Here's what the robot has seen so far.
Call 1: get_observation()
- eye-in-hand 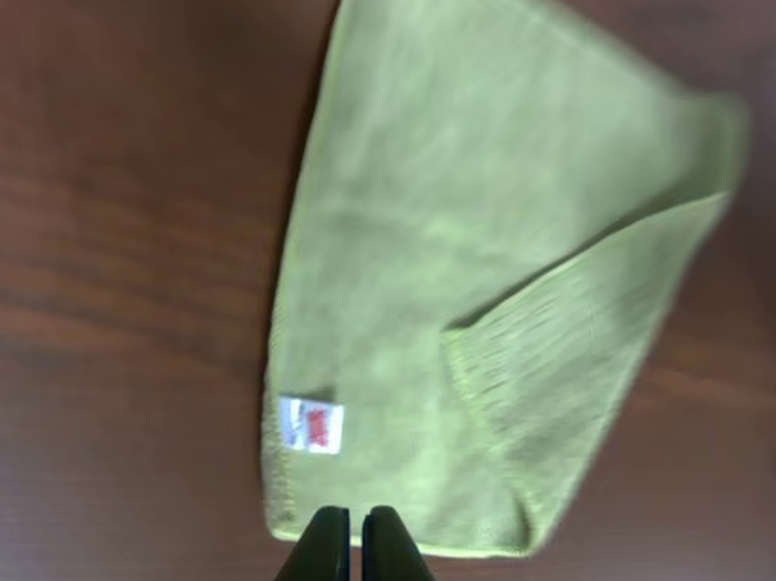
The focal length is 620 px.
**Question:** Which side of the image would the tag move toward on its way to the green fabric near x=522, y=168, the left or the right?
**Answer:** right

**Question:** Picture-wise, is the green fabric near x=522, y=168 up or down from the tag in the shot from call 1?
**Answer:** up

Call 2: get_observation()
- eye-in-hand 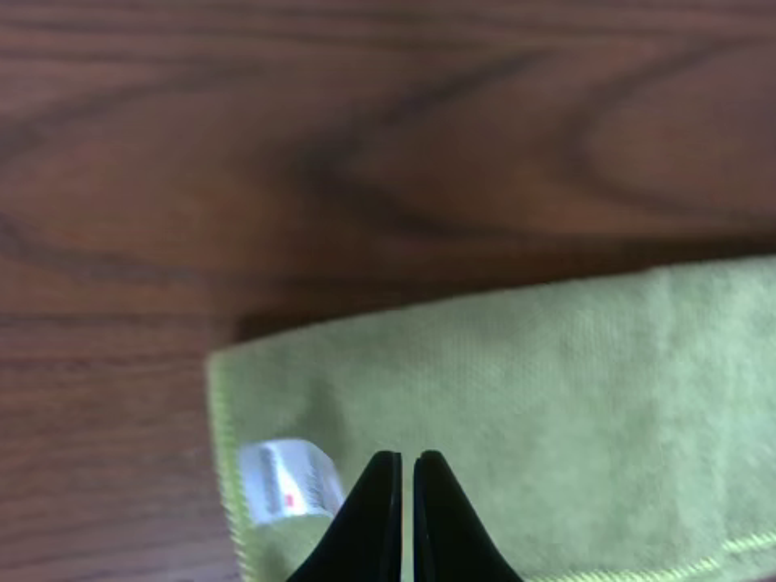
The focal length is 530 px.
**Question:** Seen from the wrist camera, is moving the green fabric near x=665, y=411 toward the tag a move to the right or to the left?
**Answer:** left

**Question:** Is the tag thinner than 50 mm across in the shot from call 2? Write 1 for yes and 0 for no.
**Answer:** 1

